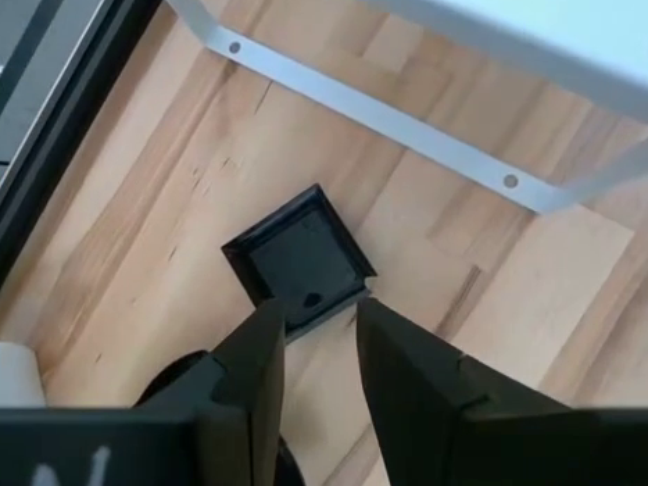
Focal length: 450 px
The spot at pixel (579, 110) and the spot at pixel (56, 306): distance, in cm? 30.9 cm.
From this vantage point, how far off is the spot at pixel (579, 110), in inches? 8.9 in.
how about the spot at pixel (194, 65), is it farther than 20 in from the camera No.
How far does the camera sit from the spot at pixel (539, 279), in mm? 223 mm.
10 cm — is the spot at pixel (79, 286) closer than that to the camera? No.
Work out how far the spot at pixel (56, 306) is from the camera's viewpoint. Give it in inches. 10.4 in.
